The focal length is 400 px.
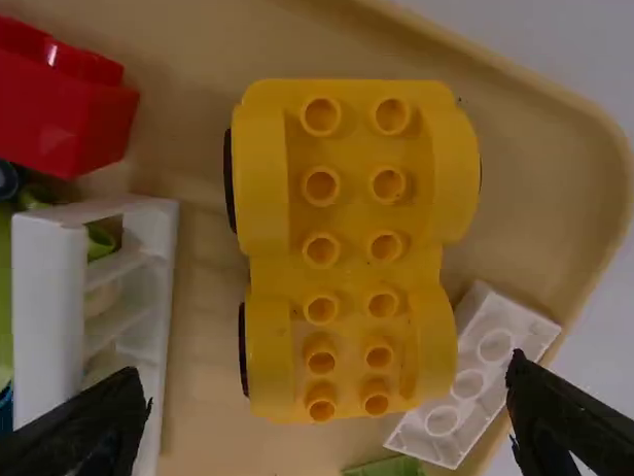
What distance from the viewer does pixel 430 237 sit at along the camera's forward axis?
0.10 metres

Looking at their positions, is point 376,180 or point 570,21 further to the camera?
point 570,21

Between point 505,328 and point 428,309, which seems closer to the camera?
point 428,309

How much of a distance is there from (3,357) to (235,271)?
0.207 ft

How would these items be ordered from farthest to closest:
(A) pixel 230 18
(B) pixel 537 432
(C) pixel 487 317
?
(C) pixel 487 317, (A) pixel 230 18, (B) pixel 537 432

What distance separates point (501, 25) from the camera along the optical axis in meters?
0.12

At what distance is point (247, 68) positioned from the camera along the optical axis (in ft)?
0.35

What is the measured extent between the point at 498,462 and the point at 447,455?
0.160 ft

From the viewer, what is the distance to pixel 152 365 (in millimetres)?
118

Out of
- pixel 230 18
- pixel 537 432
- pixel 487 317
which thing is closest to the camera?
pixel 537 432

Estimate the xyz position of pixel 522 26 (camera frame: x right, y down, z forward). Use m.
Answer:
(0.061, -0.063, 0.118)

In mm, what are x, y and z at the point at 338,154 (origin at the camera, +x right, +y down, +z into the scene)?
(5, -20, 96)

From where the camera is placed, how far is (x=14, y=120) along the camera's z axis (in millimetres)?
80

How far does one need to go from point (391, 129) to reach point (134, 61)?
0.227ft

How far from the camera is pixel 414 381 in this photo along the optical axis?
11.0 cm

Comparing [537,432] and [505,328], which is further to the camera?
[505,328]

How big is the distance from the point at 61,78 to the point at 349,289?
80 mm

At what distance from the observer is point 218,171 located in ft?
0.38

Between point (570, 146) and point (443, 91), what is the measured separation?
0.06 metres

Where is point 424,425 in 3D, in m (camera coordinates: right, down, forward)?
(0.037, 0.065, 0.138)

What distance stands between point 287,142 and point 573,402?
0.08m

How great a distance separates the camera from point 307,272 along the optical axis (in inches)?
4.09

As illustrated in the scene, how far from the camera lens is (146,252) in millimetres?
110
